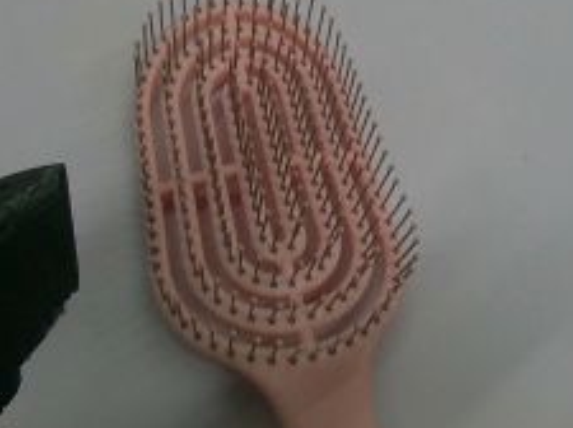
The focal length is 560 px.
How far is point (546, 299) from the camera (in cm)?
16.9
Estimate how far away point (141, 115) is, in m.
0.180
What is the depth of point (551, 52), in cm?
21.8
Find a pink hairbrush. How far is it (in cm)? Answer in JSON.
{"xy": [278, 225], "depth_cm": 15.9}
